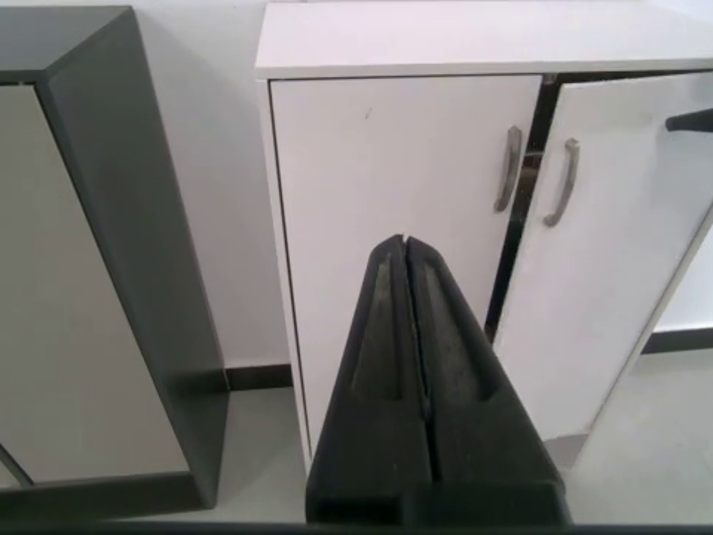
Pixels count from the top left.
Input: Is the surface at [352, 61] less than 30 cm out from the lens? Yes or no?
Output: no
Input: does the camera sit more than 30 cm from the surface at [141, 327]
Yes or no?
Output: yes
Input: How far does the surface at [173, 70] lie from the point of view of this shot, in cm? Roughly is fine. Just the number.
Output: 70
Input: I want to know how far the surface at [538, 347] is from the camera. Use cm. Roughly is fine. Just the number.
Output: 78
